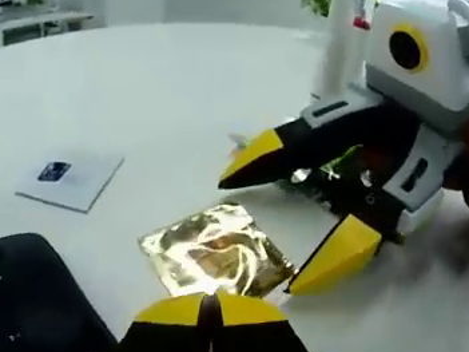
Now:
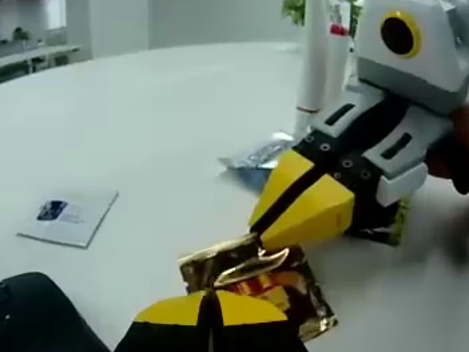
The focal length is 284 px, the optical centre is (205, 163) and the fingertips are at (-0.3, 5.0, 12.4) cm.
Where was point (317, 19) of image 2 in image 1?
[342, 10]
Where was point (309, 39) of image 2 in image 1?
[332, 29]
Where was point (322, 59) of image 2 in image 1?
[343, 50]
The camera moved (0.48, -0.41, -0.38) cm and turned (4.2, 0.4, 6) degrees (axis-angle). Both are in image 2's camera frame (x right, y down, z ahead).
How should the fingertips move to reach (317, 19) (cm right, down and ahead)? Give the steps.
Match in image 1: (342, 10)
Lens distortion: too large to triangulate
Depth ~ 24.4 cm
Right of the camera ~ 11.3 cm
Down from the camera ~ -14.5 cm
From the fingertips = (right, down, depth) - fingertips = (11.3, -14.5, 24.4) - (-0.3, 5.0, 12.4) = (11.6, -19.5, 12.0) cm
Between the fingers? no
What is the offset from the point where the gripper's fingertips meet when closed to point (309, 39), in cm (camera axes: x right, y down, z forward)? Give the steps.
Match in image 1: (332, 29)
Lens distortion: too large to triangulate
Depth ~ 25.9 cm
Right of the camera ~ 10.7 cm
Down from the camera ~ -12.7 cm
From the fingertips = (right, down, depth) - fingertips = (10.7, -12.7, 25.9) - (-0.3, 5.0, 12.4) = (11.0, -17.7, 13.5) cm
Between the fingers? no
